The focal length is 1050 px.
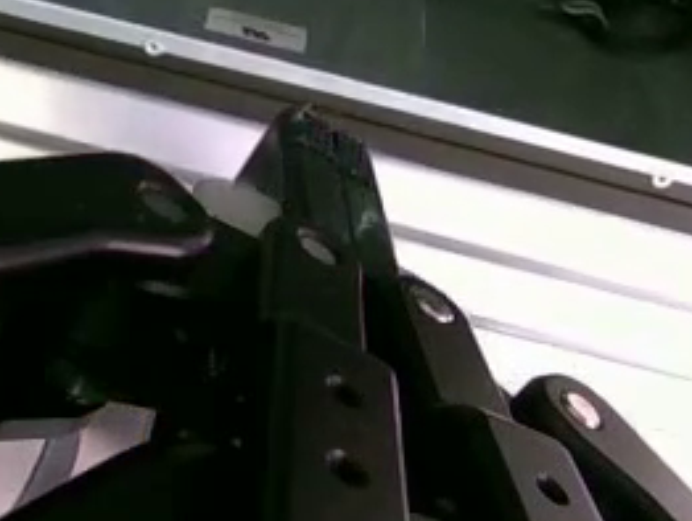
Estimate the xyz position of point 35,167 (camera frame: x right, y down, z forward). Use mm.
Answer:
(-33, -10, 107)

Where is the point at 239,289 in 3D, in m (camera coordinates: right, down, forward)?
(-0.012, 0.003, 0.118)

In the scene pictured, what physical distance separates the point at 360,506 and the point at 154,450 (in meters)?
0.019

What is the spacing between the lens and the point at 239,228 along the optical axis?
0.128 metres

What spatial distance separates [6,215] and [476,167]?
201 mm

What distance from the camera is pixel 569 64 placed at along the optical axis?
0.360 meters

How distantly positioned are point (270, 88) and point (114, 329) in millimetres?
173

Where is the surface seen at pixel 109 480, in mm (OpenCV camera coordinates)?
(-19, 18, 83)

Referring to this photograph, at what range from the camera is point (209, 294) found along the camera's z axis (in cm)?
11.4

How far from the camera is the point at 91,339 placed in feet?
0.361

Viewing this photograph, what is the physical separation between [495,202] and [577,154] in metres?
0.026

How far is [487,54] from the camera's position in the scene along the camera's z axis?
348 millimetres

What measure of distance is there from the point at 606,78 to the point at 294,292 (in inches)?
10.65

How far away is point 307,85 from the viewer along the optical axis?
0.275 m

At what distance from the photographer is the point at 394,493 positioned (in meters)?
0.085

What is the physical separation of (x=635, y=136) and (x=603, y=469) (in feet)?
0.731

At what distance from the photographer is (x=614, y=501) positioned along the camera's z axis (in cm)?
11.3

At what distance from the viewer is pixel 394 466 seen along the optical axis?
89 mm
